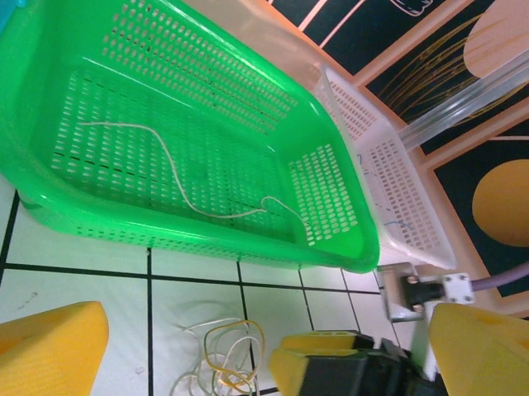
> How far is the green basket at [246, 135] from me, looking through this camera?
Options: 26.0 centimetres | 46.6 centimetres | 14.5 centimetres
46.6 centimetres
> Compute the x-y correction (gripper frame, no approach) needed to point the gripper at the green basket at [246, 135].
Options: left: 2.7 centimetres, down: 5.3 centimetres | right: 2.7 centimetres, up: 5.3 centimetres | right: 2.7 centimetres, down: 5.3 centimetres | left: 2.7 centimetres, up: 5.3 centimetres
left: 2.7 centimetres, down: 5.3 centimetres
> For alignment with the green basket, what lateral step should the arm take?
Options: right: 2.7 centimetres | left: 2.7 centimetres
left: 2.7 centimetres
